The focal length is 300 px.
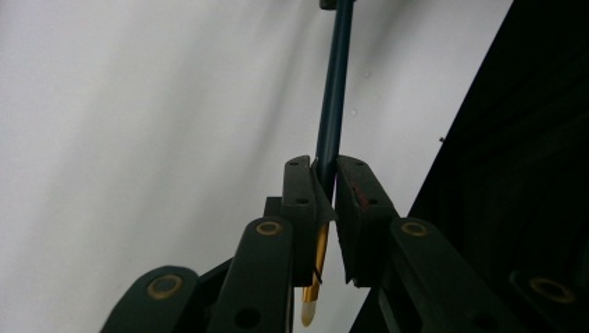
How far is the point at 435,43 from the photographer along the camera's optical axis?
171 millimetres

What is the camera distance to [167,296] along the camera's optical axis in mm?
54

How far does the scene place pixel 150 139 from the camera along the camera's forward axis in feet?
0.533

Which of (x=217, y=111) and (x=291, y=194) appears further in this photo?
(x=217, y=111)

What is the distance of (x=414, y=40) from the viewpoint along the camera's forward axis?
0.170 metres

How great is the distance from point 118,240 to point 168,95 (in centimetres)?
8.5

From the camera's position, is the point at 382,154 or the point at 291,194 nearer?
the point at 291,194

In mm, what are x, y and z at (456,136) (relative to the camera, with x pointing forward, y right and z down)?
(269, 145, -28)

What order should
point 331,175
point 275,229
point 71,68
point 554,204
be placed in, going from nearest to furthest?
point 275,229, point 331,175, point 71,68, point 554,204

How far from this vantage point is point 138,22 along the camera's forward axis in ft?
0.515

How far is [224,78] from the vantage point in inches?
6.40

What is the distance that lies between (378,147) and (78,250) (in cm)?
17.7

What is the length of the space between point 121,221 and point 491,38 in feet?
0.767

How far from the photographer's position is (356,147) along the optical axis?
0.564 ft

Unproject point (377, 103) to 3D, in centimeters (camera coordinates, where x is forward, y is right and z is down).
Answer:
(17.1, 4.7, -3.6)

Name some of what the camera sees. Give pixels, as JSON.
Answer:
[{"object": "thin dark teal stick", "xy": [334, 83]}]

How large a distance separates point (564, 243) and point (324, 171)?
25.3 centimetres

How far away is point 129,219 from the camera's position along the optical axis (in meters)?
0.165
